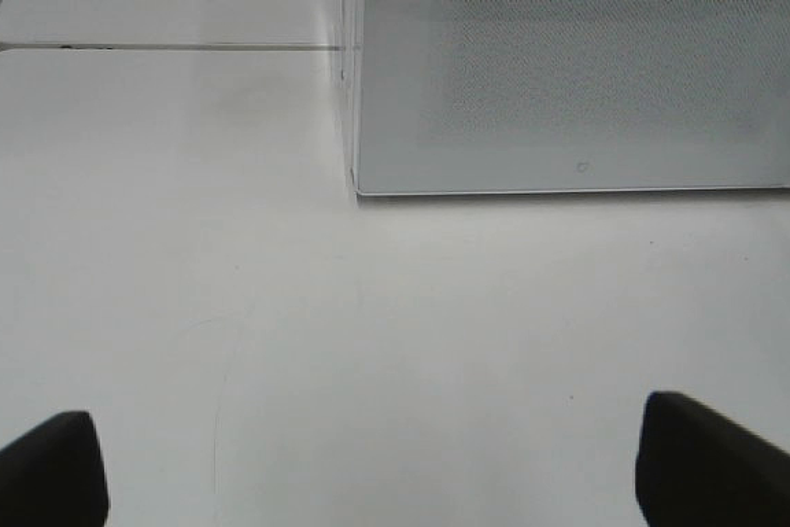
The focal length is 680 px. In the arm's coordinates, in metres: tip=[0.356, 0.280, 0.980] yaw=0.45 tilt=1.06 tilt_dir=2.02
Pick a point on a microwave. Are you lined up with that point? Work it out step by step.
Microwave: pixel (582, 96)
Going straight down, the gripper lands: below the picture
Gap right in the picture: about 0.151 m
Gap up in the picture: about 0.363 m
Picture right, in the arm's axes = (cos(yaw), sin(yaw)) = (cos(0.45), sin(0.45)) = (0.900, 0.435)
Picture up, in the arm's axes = (-sin(yaw), cos(yaw)) = (-0.435, 0.900)
Move = gap right * picture right + gap up * picture up = 0.151 * (0.900, 0.435) + 0.363 * (-0.435, 0.900) = (-0.022, 0.392) m
Goal = tip + move = (0.356, 0.280) + (-0.022, 0.392) = (0.334, 0.672) m
Length of the move = sqrt((-0.022)^2 + 0.392^2) = 0.393 m
Lined up (within 0.02 m)? 0.393 >= 0.02, so no
